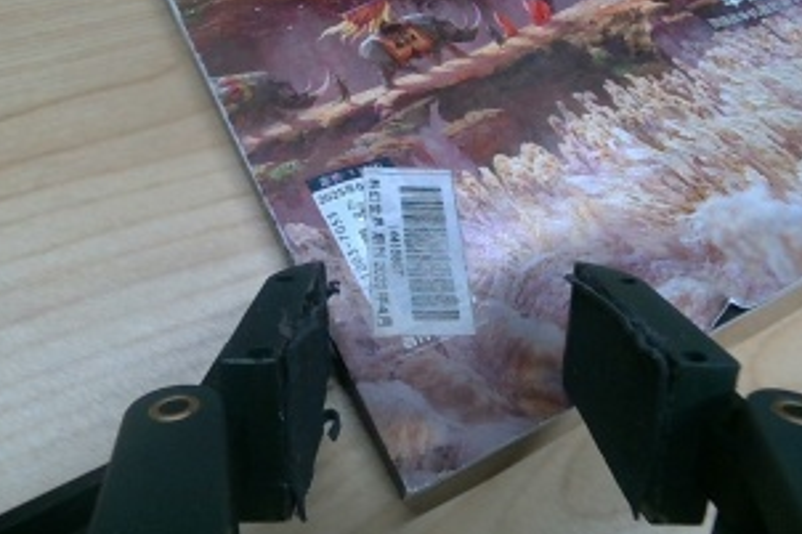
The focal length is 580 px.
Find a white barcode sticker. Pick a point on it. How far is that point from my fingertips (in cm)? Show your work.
Where the fingertips would meet: at (442, 314), depth ≈ 11.4 cm
White barcode sticker: at (428, 253), depth ≈ 10.9 cm
Ahead = object depth - fingertip depth = 10.9 - 11.4 = -0.5 cm
Right of the fingertips ≈ -0.3 cm
Down from the fingertips ≈ -1.2 cm
Total distance = sqrt(ahead^2 + right^2 + down^2) = sqrt((-0.5)^2 + (-0.3)^2 + (-1.2)^2) = 1.3 cm
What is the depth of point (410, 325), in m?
0.100
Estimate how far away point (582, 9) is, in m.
0.164
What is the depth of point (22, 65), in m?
0.139
